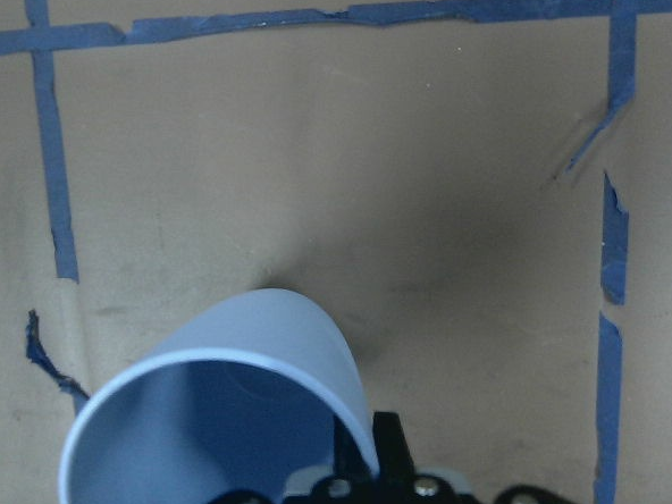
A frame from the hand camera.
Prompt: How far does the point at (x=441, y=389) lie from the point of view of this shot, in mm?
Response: 232

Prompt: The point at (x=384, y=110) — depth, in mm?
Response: 215

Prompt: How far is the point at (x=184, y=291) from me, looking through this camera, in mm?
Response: 234

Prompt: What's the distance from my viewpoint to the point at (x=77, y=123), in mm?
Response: 225

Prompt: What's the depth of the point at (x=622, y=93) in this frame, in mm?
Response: 207

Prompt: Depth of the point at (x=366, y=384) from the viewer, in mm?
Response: 234

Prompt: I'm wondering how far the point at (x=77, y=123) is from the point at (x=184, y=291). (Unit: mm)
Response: 86

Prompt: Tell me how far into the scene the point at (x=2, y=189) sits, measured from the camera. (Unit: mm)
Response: 232

